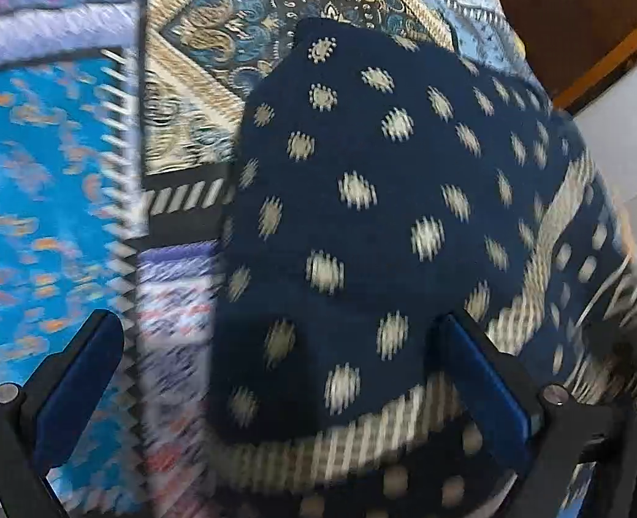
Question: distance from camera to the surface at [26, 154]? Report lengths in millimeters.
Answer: about 160 mm

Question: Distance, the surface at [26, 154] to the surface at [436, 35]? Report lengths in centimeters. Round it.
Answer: about 30 cm

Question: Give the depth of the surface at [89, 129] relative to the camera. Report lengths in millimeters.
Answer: about 173 mm

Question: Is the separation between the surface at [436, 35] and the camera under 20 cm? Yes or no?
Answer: no

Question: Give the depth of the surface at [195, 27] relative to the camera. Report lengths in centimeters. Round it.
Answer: about 18 cm

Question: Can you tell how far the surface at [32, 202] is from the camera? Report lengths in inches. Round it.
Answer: about 6 in

